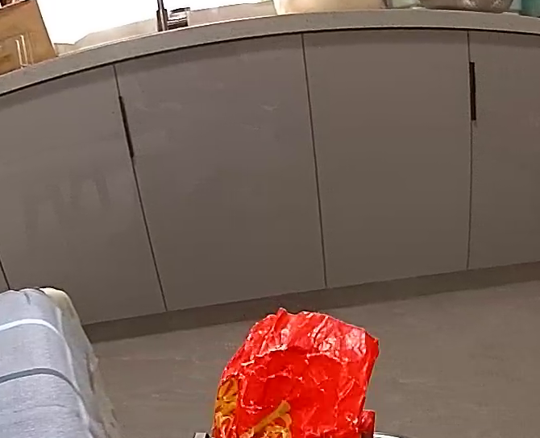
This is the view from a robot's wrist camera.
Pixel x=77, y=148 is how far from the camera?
112.1 centimeters
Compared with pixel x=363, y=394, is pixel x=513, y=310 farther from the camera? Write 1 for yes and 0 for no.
1
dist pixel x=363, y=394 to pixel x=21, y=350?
39.9 centimeters
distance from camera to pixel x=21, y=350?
40.2 centimeters
